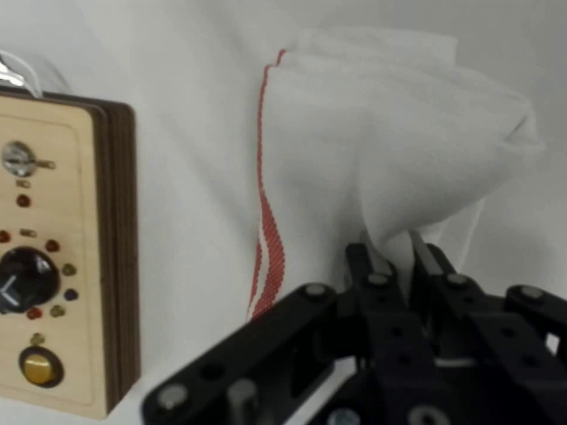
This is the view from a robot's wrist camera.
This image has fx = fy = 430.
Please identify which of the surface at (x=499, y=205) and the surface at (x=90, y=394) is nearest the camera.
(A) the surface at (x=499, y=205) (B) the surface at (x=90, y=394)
A

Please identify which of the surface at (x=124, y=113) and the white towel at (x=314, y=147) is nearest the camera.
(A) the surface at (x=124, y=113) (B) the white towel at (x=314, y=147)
B

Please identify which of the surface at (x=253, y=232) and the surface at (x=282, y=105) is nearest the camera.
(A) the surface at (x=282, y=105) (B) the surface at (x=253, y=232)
A

